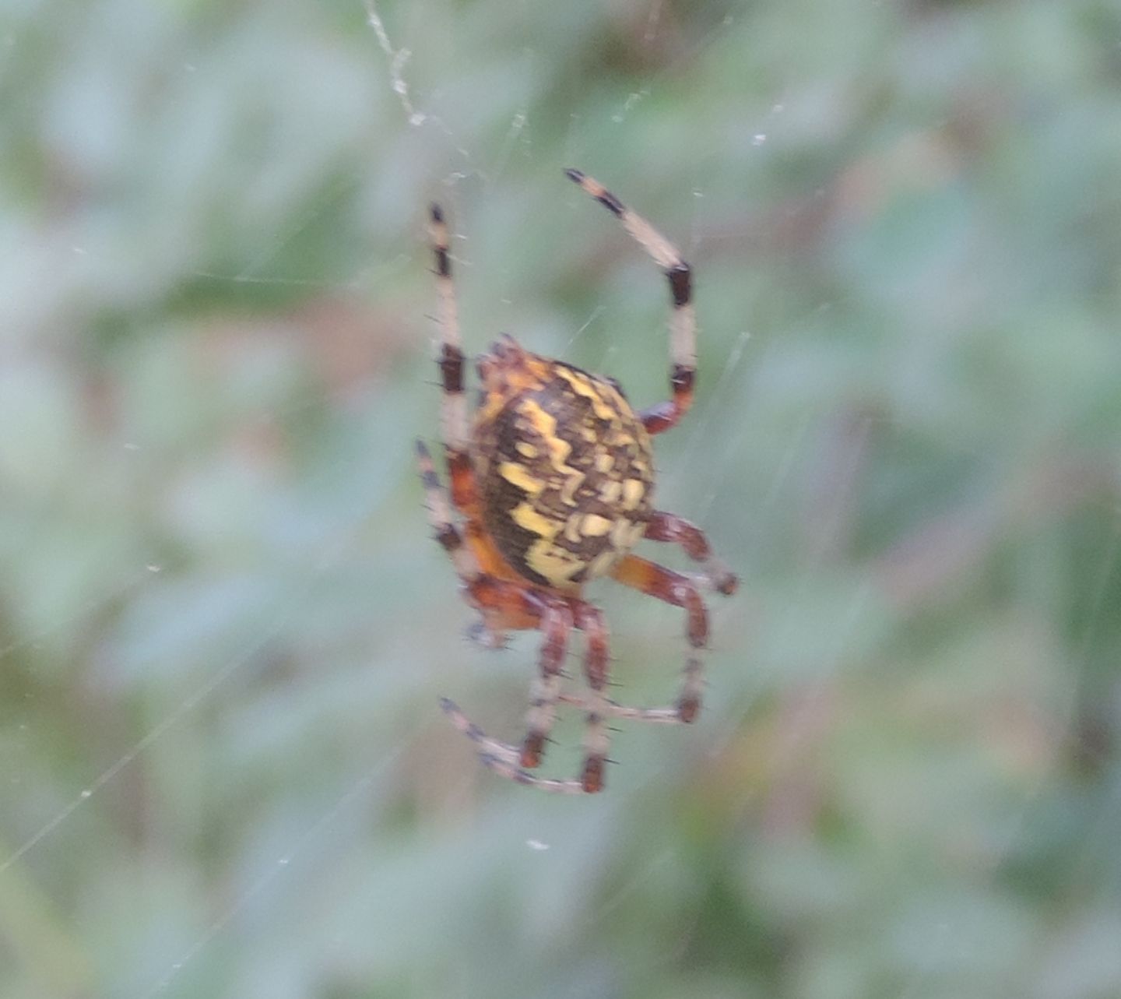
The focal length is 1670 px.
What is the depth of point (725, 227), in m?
0.112
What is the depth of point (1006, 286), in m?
0.103
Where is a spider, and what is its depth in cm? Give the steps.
Pixel: (560, 510)
Edges: (570, 170), (574, 793)
Size in pixels = √((574 - 570)² + (793 - 170)²) = 623 px
Physical size ≈ 3.7 cm
Distance from the camera = focal length × physical size / size in pixels = 1670 × 3.7 / 623 = 9.9 cm
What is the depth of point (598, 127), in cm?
10.8
